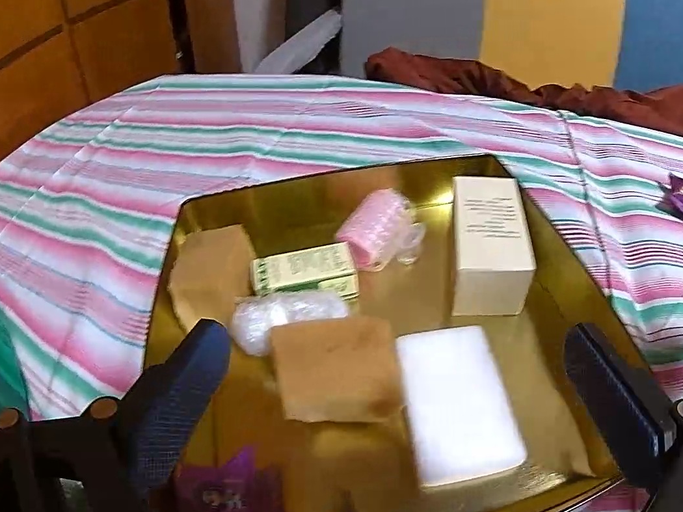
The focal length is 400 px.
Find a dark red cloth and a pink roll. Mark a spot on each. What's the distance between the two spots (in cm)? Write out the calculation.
Dark red cloth: at (594, 94), depth ≈ 52.7 cm
Pink roll: at (372, 228), depth ≈ 30.0 cm
Offset in the image plane ≈ 36.4 cm
Depth offset = 52.7 − 30.0 = 22.7 cm
Straight-line distance = √(offset in the image plane² + depth offset²) = √(36.4² + 22.7²) = 42.9 cm
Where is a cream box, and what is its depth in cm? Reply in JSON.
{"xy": [490, 247], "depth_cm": 25.2}
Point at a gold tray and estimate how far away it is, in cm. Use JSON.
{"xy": [188, 225], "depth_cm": 29.2}
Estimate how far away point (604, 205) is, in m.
0.38
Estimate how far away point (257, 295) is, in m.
0.25
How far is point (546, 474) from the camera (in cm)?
18.0
